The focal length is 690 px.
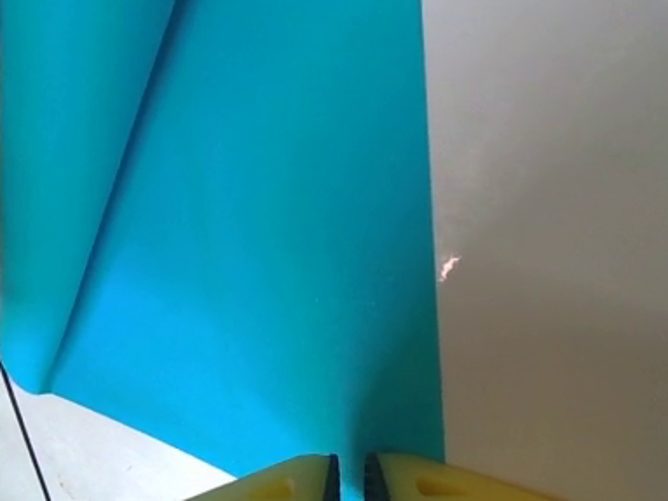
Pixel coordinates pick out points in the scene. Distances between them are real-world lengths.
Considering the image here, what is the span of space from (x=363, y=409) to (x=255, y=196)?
31 mm

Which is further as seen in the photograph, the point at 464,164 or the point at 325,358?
the point at 325,358

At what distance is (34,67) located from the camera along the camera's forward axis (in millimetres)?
82

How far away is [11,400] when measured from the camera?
0.191m

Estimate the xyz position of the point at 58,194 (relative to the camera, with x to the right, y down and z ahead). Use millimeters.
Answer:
(-39, -8, 97)

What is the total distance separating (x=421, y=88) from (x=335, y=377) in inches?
1.68

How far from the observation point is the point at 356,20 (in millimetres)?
68

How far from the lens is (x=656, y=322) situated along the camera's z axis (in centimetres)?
6.0

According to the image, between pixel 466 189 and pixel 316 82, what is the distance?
2.1 centimetres

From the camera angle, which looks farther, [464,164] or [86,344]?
[86,344]

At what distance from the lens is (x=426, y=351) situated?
3.14 inches

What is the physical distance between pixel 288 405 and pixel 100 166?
0.142ft

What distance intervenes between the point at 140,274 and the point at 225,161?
0.114 feet

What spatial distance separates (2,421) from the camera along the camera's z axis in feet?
0.675

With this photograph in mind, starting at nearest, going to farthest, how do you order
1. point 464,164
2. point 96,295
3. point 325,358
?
point 464,164 → point 325,358 → point 96,295

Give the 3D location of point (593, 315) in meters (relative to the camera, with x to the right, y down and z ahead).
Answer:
(0.024, 0.006, 0.064)

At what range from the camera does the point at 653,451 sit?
6.5cm

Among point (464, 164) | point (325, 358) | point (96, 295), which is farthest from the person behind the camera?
point (96, 295)

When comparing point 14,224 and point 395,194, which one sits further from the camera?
point 14,224

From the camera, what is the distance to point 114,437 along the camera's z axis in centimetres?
15.2

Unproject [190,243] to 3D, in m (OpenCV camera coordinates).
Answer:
(-0.021, -0.001, 0.103)

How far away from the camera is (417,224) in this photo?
7.3cm

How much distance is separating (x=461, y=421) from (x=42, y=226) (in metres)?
0.066
